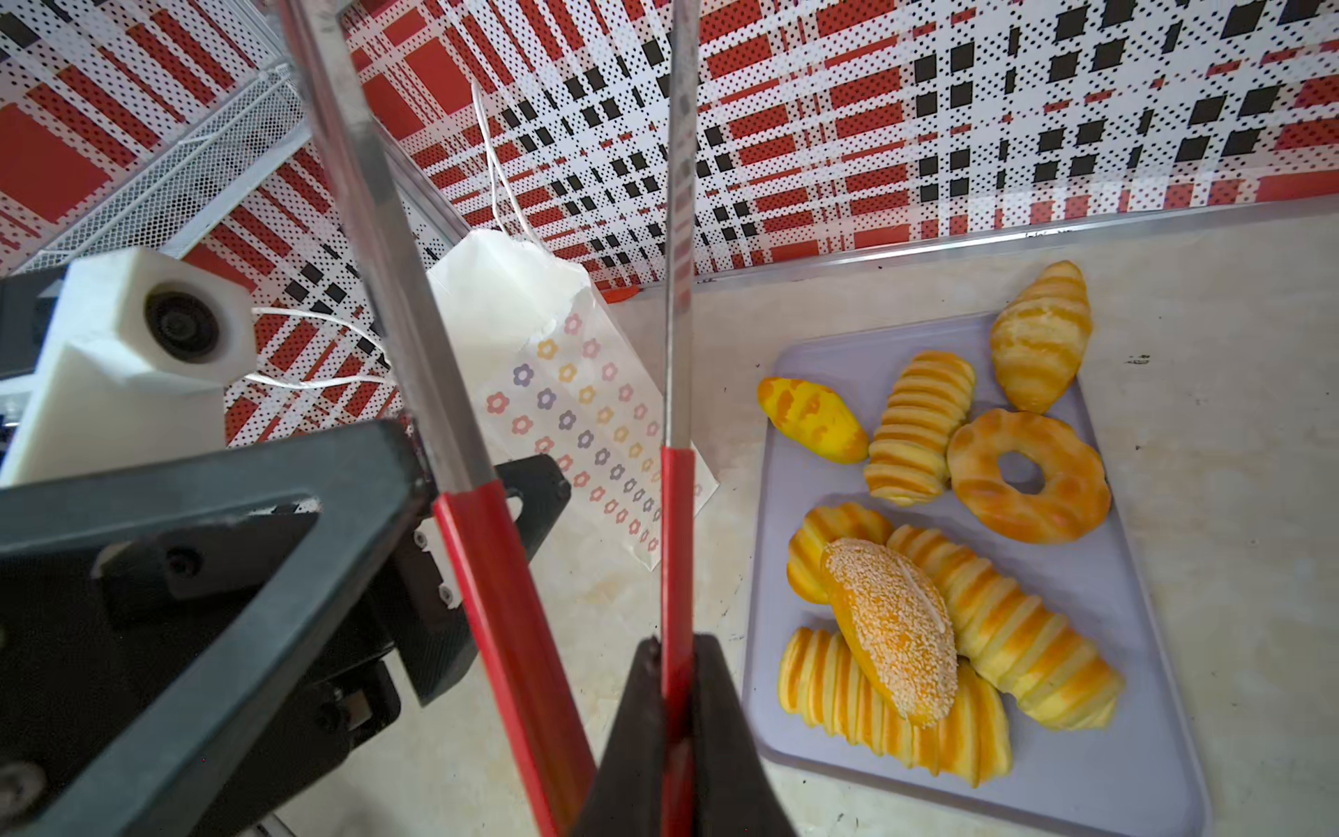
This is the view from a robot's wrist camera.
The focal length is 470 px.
Would the robot find the sesame bun narrow enough for its fingers, which open to 2.7 cm? Return a boolean. False
quick one: does the lilac tray at [1130, 768] move right or left to get to the white paper bag at [551, 347]? Left.
Compared with the lilac tray at [1130, 768], is the sesame bun further right or left in the photo? Left.
If you start at the white paper bag at [551, 347] and move toward the lilac tray at [1130, 768] in the picture, do you go down or up? Down.
